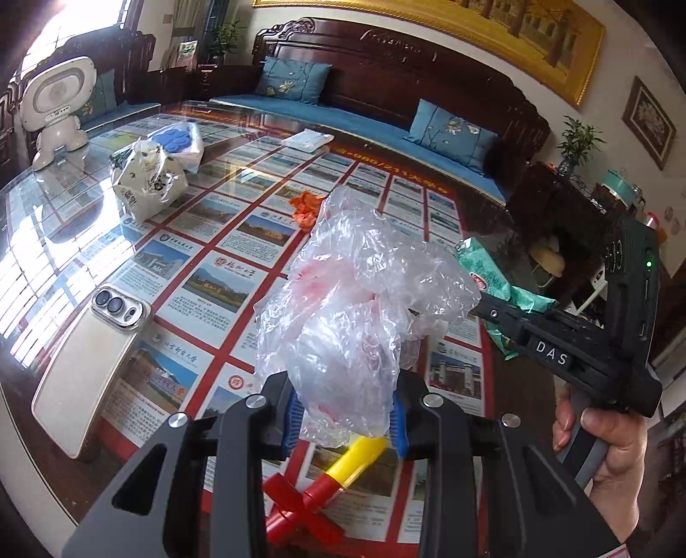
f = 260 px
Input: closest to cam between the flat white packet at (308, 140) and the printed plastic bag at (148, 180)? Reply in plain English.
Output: Of the flat white packet at (308, 140) and the printed plastic bag at (148, 180), the camera is closer to the printed plastic bag.
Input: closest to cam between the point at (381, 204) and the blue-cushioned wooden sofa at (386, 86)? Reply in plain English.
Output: Of the point at (381, 204) and the blue-cushioned wooden sofa at (386, 86), the camera is closer to the point at (381, 204).
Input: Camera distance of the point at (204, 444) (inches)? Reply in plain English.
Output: The point at (204, 444) sits 2.4 in from the camera.
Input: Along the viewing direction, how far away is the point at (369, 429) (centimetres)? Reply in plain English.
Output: From the lens, the point at (369, 429) is about 9.1 cm away.
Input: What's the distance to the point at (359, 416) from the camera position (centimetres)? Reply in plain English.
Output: The camera is separated from the point at (359, 416) by 8.9 cm.
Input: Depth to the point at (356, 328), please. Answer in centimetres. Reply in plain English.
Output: The range from the camera to the point at (356, 328) is 8.7 cm.
